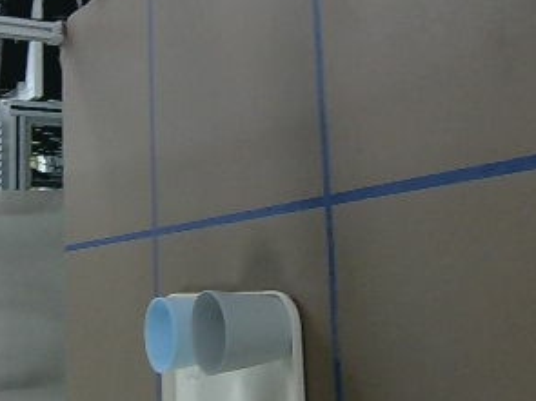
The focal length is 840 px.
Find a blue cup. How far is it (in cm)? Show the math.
Location: (168, 312)
Edges: (169, 369), (171, 295)
Span in the image = √((171 − 169)² + (369 − 295)²) = 74 px
Real span ≈ 7.3 cm
Distance = focal length × real span / span in the image = 840 × 7.3 / 74 = 82.9 cm
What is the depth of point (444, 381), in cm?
61.9
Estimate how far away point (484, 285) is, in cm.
58.9
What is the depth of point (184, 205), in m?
1.025
